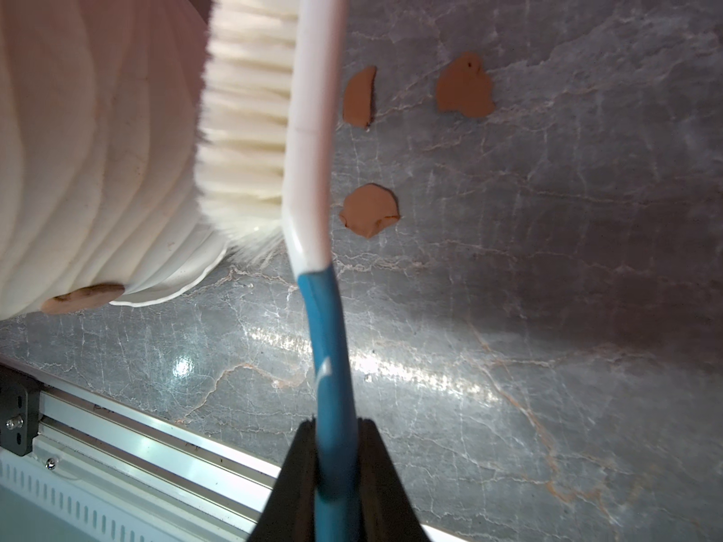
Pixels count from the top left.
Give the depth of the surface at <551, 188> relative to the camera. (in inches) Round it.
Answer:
Roughly 7 in
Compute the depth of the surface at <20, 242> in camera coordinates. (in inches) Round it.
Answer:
Roughly 4 in
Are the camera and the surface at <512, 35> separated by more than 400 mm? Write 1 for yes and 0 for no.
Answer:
0
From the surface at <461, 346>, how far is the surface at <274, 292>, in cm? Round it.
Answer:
Roughly 12 cm
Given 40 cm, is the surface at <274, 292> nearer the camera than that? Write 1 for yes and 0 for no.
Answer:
1
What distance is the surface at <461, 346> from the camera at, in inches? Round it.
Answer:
Roughly 7 in
